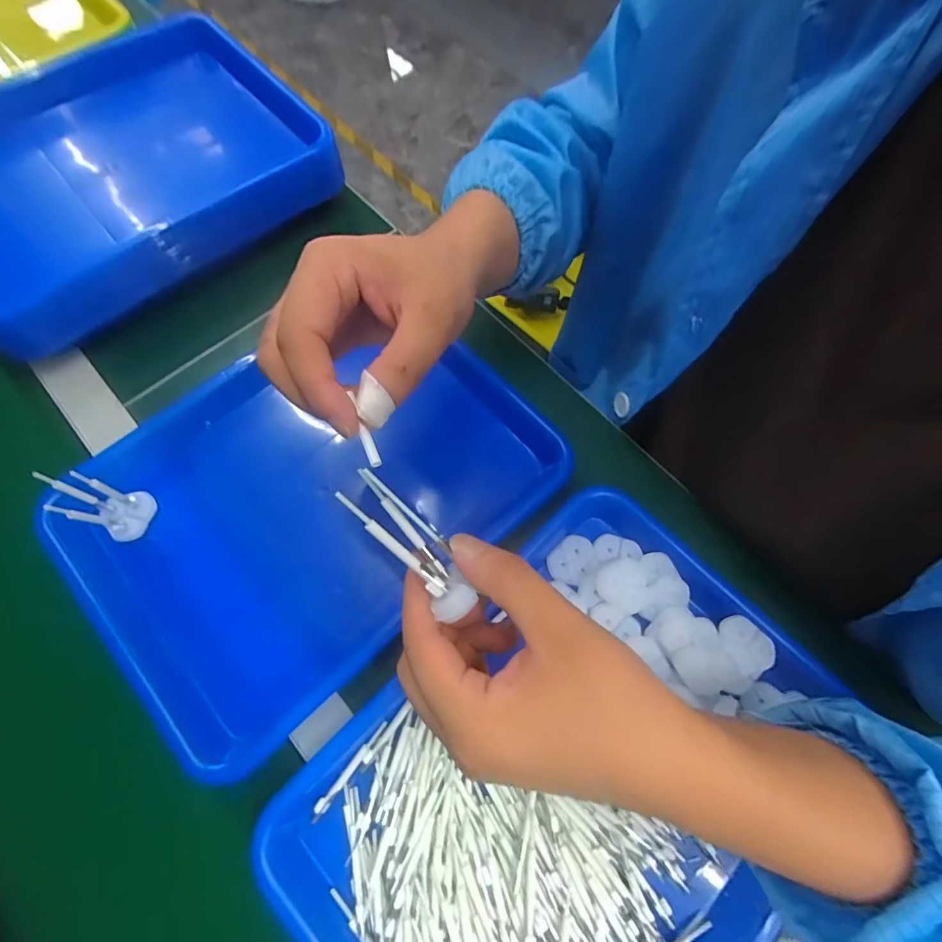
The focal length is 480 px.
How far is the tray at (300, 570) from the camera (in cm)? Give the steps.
Edge pixels: (119, 668), (467, 347)
Physical size: about 37.2 cm
Apparent size = sqrt((467 - 119)^2 + (668 - 347)^2) = 473 px
Distance from the camera = focal length * physical size / apparent size = 480 * 37.2 / 473 = 37.8 cm
